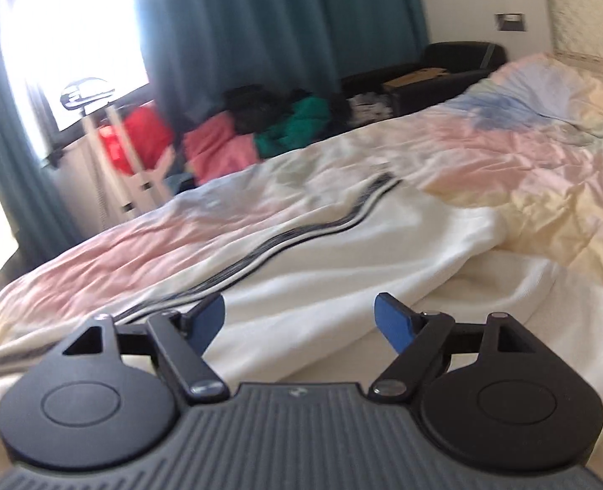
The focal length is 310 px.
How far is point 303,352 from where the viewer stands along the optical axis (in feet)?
0.752

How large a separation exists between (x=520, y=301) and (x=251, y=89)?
4.906ft

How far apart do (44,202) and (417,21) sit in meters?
2.461

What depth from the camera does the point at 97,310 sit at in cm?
36.4

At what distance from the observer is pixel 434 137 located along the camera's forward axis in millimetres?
557

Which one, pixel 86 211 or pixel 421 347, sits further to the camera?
pixel 86 211

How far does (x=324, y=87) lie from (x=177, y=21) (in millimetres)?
851

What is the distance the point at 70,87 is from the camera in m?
0.776

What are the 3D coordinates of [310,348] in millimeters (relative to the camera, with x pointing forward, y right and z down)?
(231, 7, 80)

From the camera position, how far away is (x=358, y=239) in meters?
0.372

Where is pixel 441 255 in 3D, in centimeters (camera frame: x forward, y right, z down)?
(29.7, 14.3, 1.2)

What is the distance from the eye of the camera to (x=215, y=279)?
376 mm

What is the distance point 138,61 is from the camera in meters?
1.301

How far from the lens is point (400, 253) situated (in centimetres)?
33.8

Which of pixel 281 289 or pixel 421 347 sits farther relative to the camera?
pixel 281 289

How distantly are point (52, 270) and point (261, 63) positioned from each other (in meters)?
1.365

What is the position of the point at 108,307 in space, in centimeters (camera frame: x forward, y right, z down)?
(37.0, -26.9, 9.1)

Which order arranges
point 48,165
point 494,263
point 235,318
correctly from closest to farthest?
point 494,263 < point 235,318 < point 48,165

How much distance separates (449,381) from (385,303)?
62 mm

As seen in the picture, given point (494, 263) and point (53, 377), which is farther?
point (494, 263)

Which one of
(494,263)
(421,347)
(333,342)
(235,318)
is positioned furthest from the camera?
(235,318)

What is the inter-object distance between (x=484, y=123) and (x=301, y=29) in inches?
47.57

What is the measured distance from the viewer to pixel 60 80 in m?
1.206
